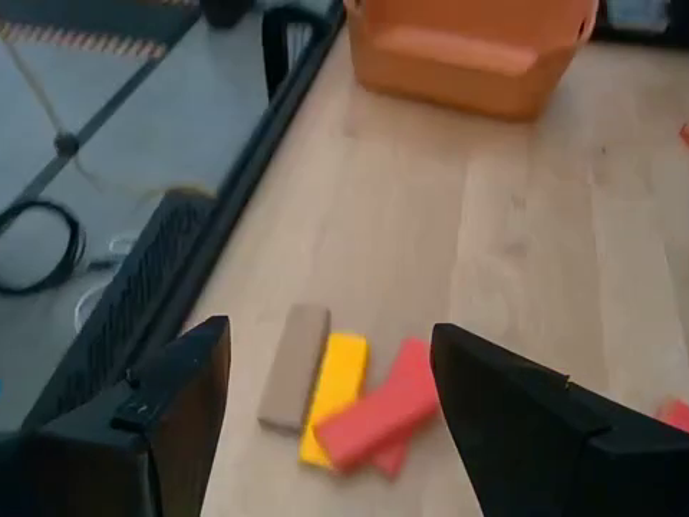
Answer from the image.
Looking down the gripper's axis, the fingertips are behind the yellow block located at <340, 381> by twelve centimetres.
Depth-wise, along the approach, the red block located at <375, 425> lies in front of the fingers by nine centimetres.
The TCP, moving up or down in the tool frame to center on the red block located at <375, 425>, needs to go ten centimetres down.
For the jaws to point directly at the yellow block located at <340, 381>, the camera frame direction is down.
